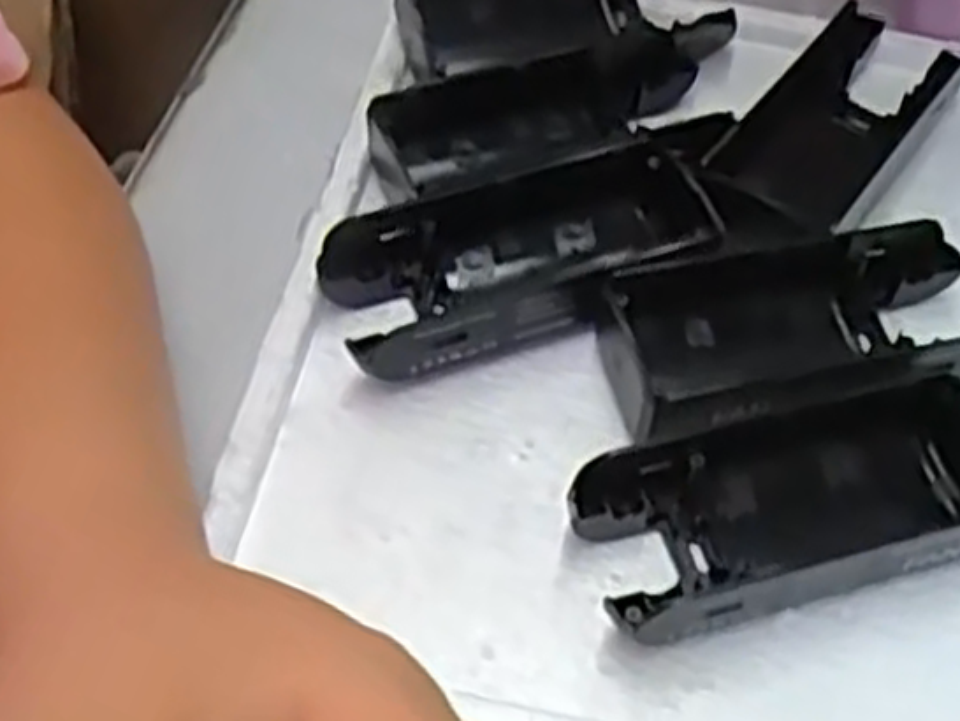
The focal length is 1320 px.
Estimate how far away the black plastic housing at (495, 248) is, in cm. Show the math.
Opposite edges: (327, 298), (707, 194)
Actual size ≈ 11.2 cm
Size in the image = √((707 - 327)² + (298 - 194)²) = 394 px
Distance = focal length × actual size / size in the image = 1320 × 11.2 / 394 = 37.5 cm
